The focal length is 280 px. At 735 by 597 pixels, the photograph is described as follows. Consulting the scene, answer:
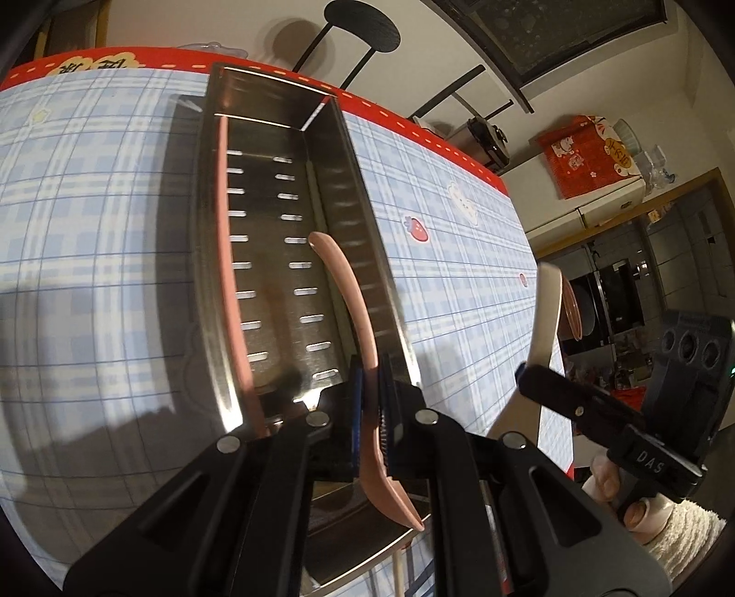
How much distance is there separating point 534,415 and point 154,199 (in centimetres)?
24.3

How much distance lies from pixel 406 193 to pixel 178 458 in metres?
0.269

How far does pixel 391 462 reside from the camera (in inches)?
2.72

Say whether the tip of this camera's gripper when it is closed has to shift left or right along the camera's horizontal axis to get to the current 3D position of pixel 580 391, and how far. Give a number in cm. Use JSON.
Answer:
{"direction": "right", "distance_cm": 11.4}

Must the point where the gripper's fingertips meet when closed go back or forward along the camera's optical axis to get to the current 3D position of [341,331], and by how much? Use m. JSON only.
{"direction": "forward", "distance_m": 0.032}

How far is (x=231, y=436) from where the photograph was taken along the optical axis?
70mm

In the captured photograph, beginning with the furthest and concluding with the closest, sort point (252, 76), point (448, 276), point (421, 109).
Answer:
point (421, 109) → point (448, 276) → point (252, 76)

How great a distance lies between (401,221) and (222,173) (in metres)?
0.152

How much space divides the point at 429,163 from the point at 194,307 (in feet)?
1.013

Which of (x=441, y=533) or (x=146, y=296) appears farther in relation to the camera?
(x=146, y=296)

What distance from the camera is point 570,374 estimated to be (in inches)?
95.41

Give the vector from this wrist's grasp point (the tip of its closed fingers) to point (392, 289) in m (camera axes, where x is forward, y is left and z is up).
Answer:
(0.014, -0.013, 0.038)

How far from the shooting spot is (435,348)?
0.215 m

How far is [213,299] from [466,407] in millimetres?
216

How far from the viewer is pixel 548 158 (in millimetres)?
1340

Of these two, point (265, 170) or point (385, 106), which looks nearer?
point (265, 170)

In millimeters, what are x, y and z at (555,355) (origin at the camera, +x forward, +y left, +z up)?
(436, -351, -113)

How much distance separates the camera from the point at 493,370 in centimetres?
26.8

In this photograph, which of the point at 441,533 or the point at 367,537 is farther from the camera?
the point at 367,537

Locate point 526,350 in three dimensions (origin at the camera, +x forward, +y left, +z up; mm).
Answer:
(345, -221, -76)

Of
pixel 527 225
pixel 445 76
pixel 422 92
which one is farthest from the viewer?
pixel 527 225

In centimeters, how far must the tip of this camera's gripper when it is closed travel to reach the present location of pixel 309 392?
3.5

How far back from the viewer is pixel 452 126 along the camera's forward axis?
4.242 feet

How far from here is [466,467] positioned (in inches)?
2.27

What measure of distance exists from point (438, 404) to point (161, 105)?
0.296 m

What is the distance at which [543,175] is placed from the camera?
139.4 centimetres

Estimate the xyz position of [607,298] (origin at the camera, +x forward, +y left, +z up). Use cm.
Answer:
(260.2, -300.4, -3.7)
